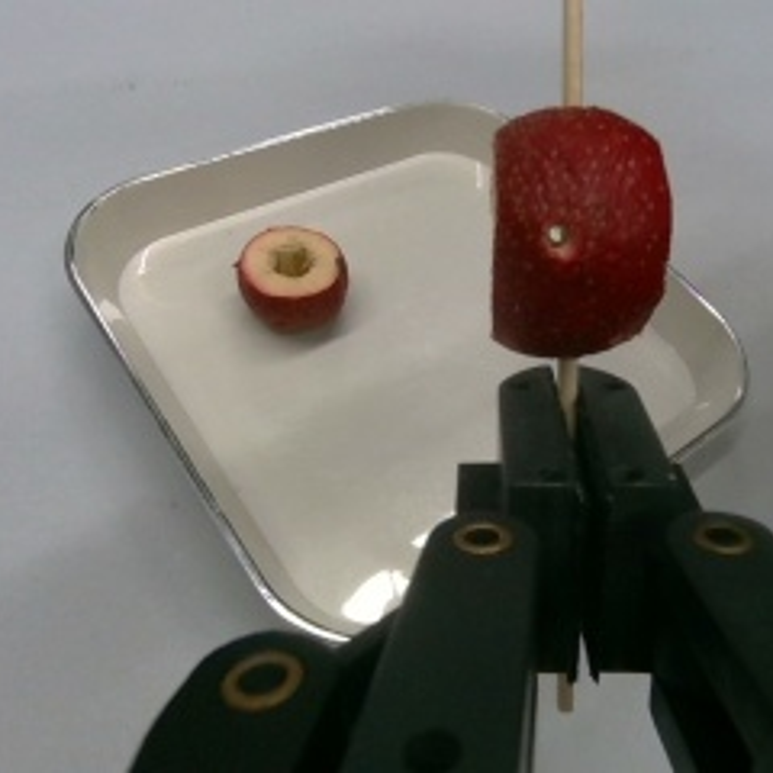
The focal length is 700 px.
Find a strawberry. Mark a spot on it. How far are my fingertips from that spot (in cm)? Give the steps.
Where the fingertips would meet: at (549, 433), depth ≈ 11.4 cm
Strawberry: at (578, 230), depth ≈ 8.0 cm
Forward = object depth − fingertip depth = 8.0 − 11.4 = -3.4 cm
Right of the fingertips ≈ 0.0 cm
Down from the fingertips ≈ -2.5 cm
Total distance = √(forward² + right² + down²) = √((-3.4)² + 0.0² + (-2.5)²) = 4.2 cm
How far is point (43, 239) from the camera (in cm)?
20.0
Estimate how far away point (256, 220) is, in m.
0.218
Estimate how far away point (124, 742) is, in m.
0.136
